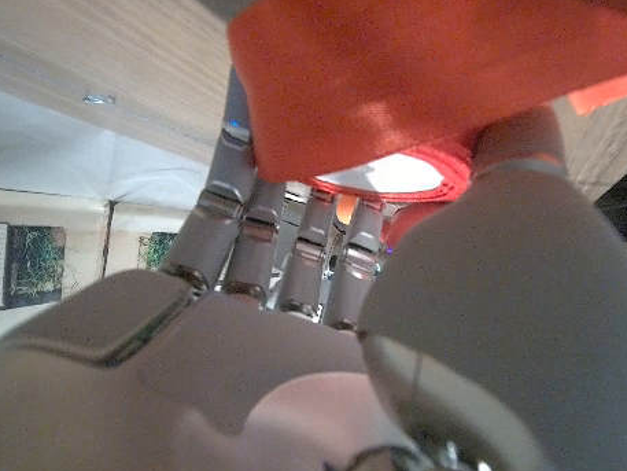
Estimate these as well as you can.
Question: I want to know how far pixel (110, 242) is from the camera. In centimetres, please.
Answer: 65.9 centimetres.

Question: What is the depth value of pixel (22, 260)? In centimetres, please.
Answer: 54.3 centimetres.

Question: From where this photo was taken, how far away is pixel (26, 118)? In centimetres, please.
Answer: 52.1 centimetres.

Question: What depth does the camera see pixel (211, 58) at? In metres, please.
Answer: 0.175 metres.

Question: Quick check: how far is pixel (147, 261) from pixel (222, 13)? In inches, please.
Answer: 27.3 inches.

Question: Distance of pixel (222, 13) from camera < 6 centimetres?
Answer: No.

